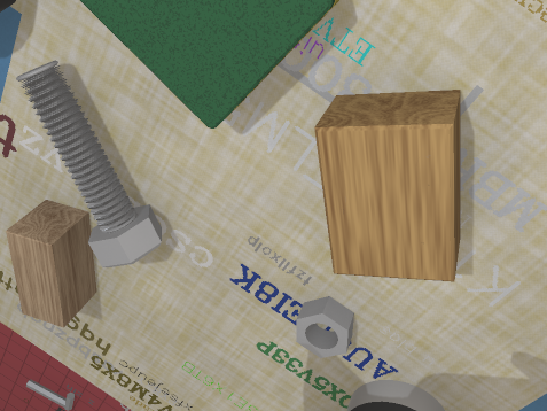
Is the sponge at column 203, row 12 in excess of 0.13 m from the lens? True or false?
true
Give the depth of the nut at column 320, row 335 relative to the camera.
About 0.296 m from the camera.
Say the depth of the block at column 392, row 183.
About 0.208 m.
Looking at this photo, what's the depth of the spot at pixel column 382, row 388?
Around 0.300 m.
